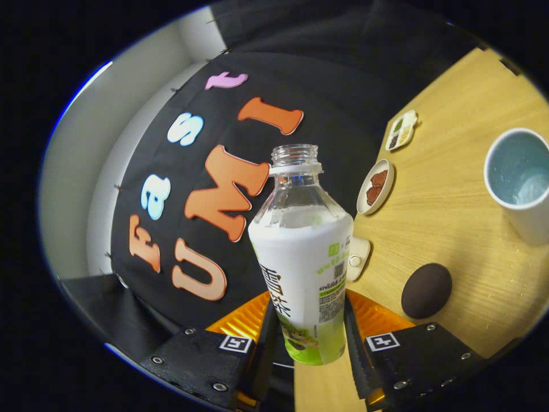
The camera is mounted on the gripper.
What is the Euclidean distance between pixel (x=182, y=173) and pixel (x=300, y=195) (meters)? 0.823 metres
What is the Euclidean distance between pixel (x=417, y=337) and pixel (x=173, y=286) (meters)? 0.984 metres
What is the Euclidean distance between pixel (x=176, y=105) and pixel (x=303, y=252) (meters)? 1.322 metres
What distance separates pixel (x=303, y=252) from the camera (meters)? 0.080 metres
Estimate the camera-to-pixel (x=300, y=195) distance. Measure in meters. 0.093 metres
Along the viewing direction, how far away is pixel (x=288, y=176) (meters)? 0.096 metres
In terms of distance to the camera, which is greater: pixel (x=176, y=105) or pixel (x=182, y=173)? pixel (x=176, y=105)
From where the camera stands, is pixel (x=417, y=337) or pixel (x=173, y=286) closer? pixel (x=417, y=337)
